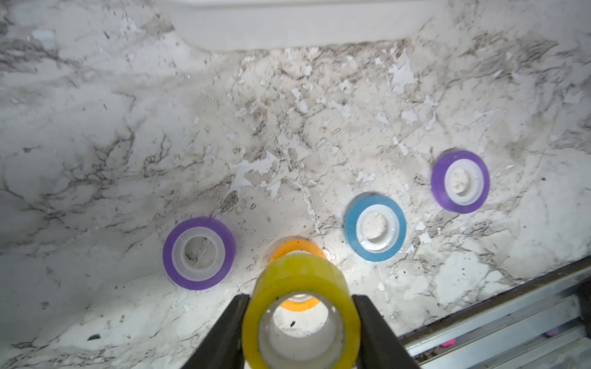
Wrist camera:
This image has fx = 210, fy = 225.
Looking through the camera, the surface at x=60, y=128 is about 16cm away.
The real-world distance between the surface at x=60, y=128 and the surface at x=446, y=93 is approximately 33cm.
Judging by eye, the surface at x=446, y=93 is 20cm from the camera.
